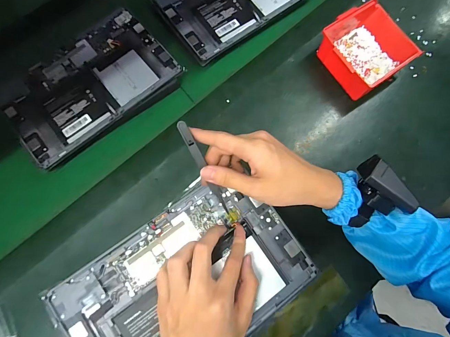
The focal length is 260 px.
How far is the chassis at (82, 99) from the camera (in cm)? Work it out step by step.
Opposite edges: (19, 142), (164, 46)
Actual size across the view ≈ 28.2 cm
Size in pixels = √((164 − 19)² + (142 − 46)²) = 174 px
Depth = focal length × actual size ÷ size in pixels = 260 × 28.2 ÷ 174 = 42.1 cm
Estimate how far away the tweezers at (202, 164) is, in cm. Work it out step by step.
Opposite edges: (179, 120), (228, 213)
Actual size across the view ≈ 11.7 cm
Size in pixels = √((228 − 179)² + (213 − 120)²) = 105 px
Depth = focal length × actual size ÷ size in pixels = 260 × 11.7 ÷ 105 = 29.0 cm
